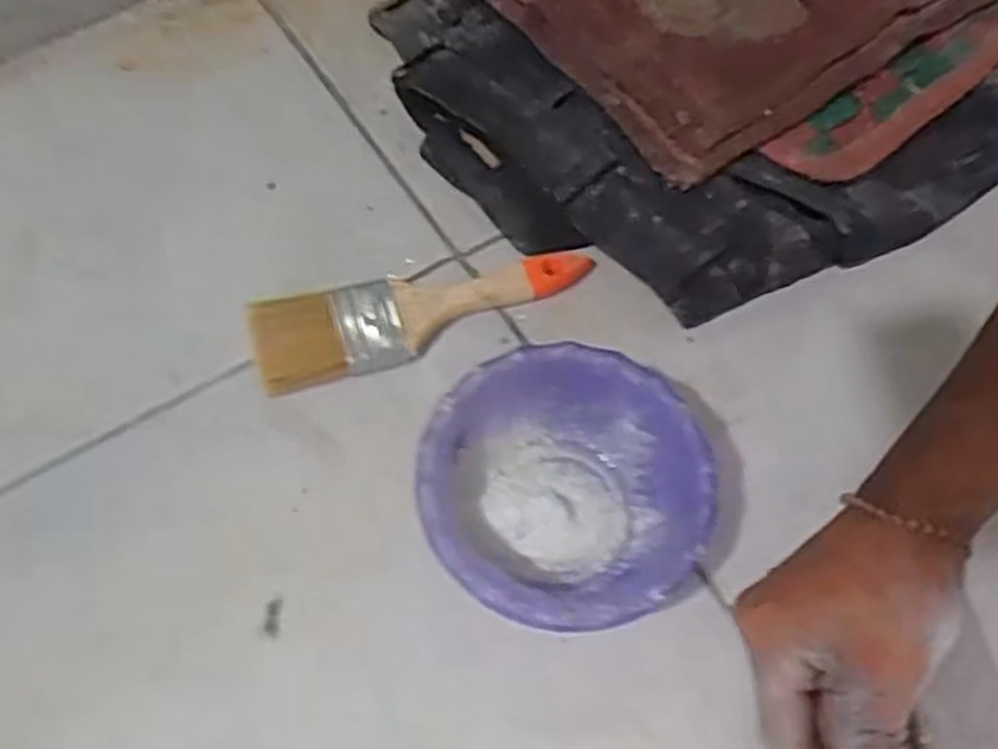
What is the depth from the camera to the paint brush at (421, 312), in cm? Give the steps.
Edges: (247, 327), (595, 264)
True size across the view ≈ 18.9 cm
Size in pixels = √((595 - 247)² + (327 - 264)²) = 354 px
Focal length ≈ 920 px
Depth = focal length · true size / size in pixels = 920 · 18.9 / 354 = 49.1 cm
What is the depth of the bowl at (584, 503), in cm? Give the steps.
Edges: (414, 486), (717, 486)
True size across the view ≈ 13.9 cm
Size in pixels = 717 - 414 = 303 px
Depth = focal length · true size / size in pixels = 920 · 13.9 / 303 = 42.2 cm
